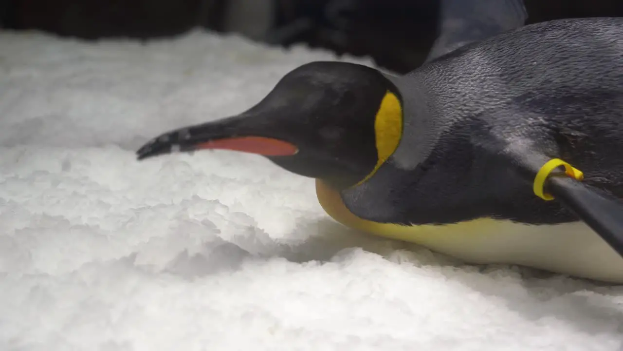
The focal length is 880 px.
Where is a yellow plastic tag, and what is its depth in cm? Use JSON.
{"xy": [547, 173], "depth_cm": 68.8}
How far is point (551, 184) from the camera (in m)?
0.685
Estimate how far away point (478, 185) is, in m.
0.733
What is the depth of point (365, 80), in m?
0.740
